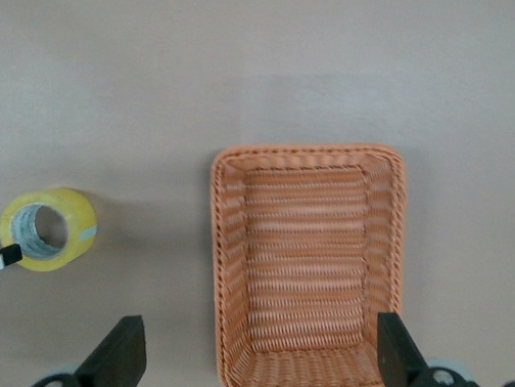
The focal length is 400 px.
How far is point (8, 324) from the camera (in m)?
0.581
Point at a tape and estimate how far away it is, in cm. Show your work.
Location: (71, 217)
Edge pixels: (40, 191), (56, 269)
Apparent size = sqrt((56 - 40)**2 + (269 - 191)**2) = 80 px
Real size ~ 10.4 cm
Distance from the camera = focal length * real size / apparent size = 400 * 10.4 / 80 = 52.0 cm
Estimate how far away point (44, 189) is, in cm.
53.7
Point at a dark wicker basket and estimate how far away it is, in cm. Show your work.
Location: (223, 267)
Edge pixels: (214, 272), (402, 269)
Apparent size = sqrt((402 - 214)**2 + (272 - 269)**2) = 188 px
Real size ~ 24.3 cm
Distance from the camera = focal length * real size / apparent size = 400 * 24.3 / 188 = 51.7 cm
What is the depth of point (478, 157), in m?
0.552
